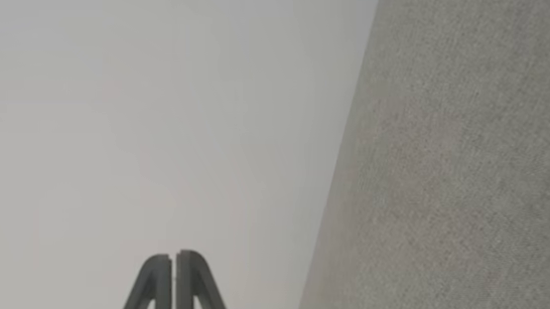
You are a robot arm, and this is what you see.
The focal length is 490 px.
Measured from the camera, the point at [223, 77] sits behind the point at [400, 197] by 287 mm.
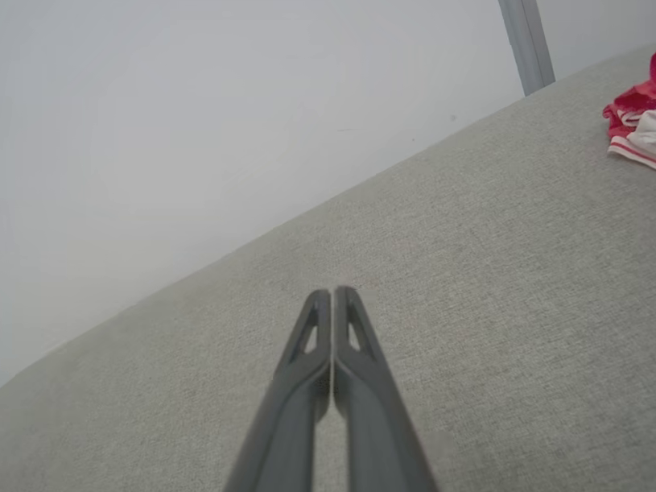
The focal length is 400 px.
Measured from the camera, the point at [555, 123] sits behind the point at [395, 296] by 77 mm.
